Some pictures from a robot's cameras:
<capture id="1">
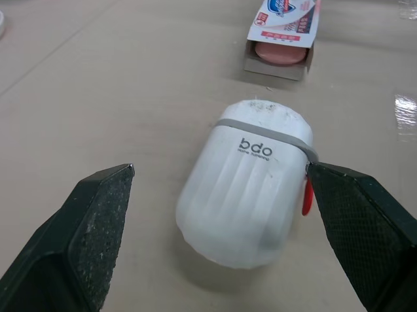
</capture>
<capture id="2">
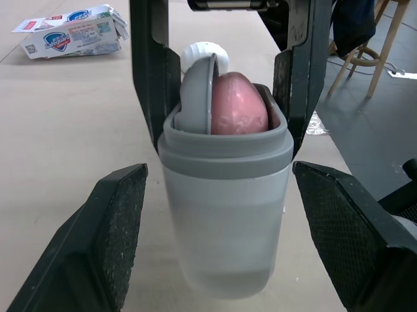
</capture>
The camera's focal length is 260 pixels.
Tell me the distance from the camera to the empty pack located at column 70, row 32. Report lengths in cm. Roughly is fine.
32 centimeters.
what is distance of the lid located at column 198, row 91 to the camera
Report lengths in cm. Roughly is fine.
8 centimeters.
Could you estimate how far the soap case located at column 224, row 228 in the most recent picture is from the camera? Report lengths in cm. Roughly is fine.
8 centimeters.
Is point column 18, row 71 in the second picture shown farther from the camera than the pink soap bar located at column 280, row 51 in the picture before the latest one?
Yep.
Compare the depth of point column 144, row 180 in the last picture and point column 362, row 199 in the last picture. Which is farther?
Point column 144, row 180 in the last picture.
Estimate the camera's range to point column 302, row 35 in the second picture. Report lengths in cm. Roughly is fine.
9 centimeters.
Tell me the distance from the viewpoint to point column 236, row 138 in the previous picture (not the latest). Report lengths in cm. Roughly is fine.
15 centimeters.
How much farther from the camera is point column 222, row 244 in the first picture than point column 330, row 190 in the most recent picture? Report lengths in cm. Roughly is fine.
4 centimeters.
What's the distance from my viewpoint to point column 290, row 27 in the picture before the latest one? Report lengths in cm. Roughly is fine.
23 centimeters.
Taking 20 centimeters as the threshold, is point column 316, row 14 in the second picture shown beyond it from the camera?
Nope.
